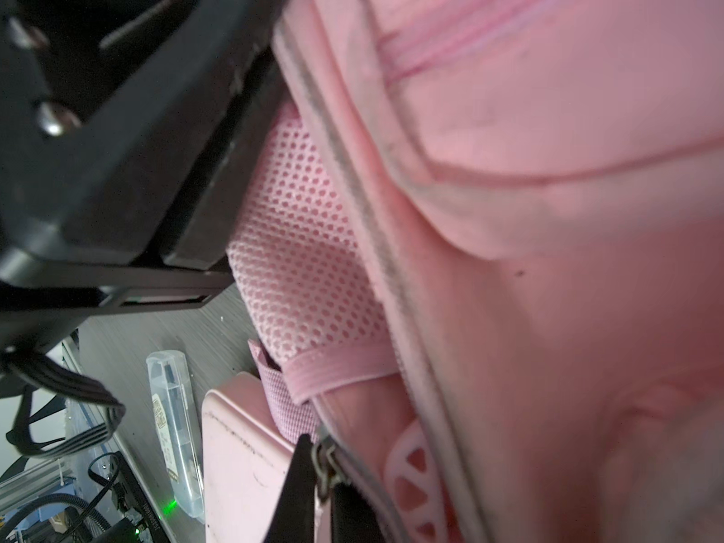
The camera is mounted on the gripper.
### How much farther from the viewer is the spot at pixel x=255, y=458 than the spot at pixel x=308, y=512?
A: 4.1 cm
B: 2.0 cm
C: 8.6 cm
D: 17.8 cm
C

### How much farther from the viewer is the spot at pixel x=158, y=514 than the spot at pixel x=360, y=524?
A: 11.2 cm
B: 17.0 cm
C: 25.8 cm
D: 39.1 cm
C

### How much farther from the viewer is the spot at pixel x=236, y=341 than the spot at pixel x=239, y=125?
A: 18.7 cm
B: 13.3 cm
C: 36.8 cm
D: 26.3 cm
B

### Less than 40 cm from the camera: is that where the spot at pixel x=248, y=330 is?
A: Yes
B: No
A

